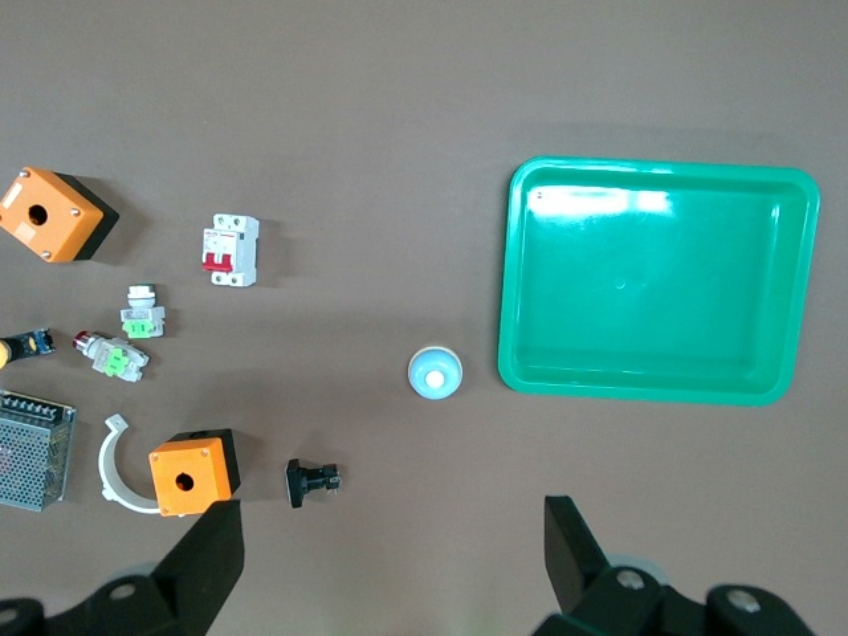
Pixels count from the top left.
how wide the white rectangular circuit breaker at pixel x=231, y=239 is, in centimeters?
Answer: Just about 6.0 centimeters.
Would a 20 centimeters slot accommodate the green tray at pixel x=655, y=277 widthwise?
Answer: nope
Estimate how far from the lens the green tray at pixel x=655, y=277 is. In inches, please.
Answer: 23.3 inches or so.
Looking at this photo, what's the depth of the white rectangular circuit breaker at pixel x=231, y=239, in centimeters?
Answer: Looks like 54.4 centimeters.
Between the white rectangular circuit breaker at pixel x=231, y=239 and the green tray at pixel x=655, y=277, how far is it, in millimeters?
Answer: The distance is about 477 millimeters.
